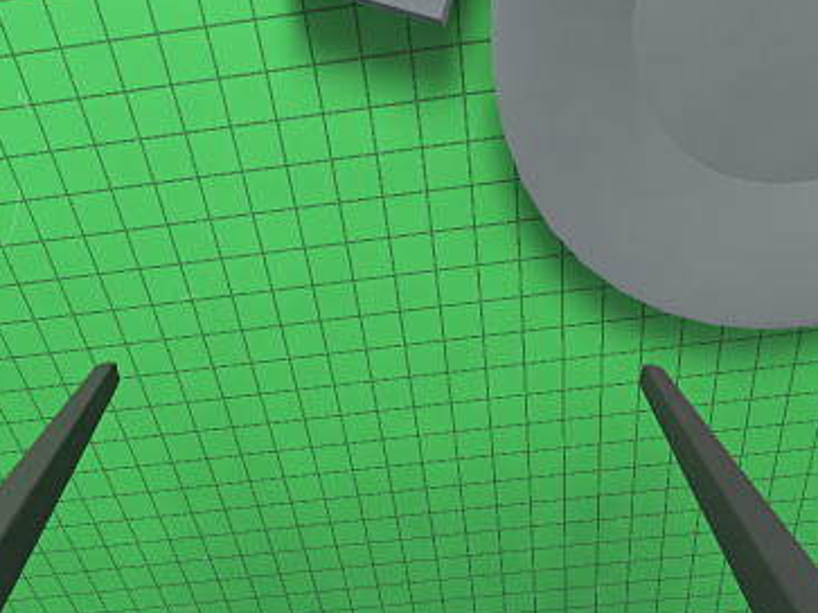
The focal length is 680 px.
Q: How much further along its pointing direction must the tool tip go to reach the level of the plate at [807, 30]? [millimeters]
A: 56 mm
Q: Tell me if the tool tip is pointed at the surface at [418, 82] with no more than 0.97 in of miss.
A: nope
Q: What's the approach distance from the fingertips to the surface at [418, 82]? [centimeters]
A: 6.0 cm
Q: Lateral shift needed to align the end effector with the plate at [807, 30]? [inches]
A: right by 4.0 in
